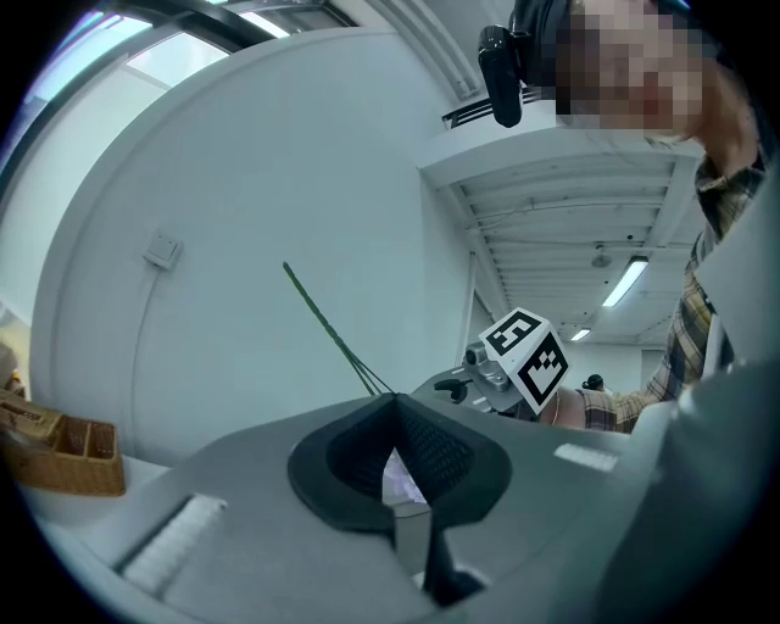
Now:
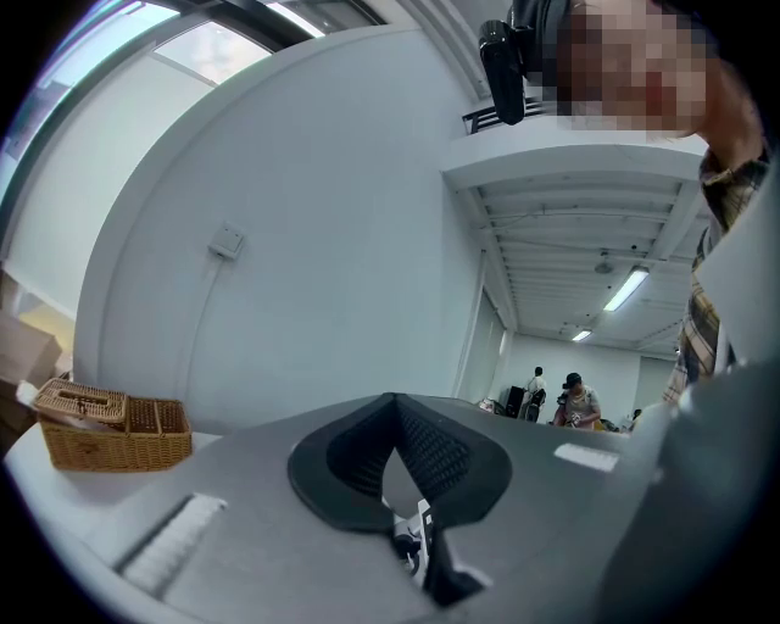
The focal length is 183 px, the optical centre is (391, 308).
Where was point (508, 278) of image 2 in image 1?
[500, 280]
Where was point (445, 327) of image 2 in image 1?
[433, 336]
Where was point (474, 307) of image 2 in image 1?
[466, 312]
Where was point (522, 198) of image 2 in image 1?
[508, 193]
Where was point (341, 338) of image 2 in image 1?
[300, 356]
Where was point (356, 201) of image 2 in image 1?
[314, 198]
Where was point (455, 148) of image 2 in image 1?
[432, 144]
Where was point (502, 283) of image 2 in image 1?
[494, 286]
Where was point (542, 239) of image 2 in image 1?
[533, 236]
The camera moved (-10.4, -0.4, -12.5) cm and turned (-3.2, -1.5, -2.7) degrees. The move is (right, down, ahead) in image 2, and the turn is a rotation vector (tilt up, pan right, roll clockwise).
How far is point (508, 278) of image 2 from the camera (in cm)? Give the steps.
In image 1: (500, 280)
Lens distortion: too large to triangulate
Depth ≈ 261.8 cm
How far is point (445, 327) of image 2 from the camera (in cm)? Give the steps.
In image 1: (433, 336)
Lens distortion: small
Without the rotation = (433, 336) rotated by (3.2, 1.5, 2.7) degrees = (437, 328)
Parallax in x = 437 - 445 = -8 px, too small to triangulate
Depth ≈ 142.8 cm
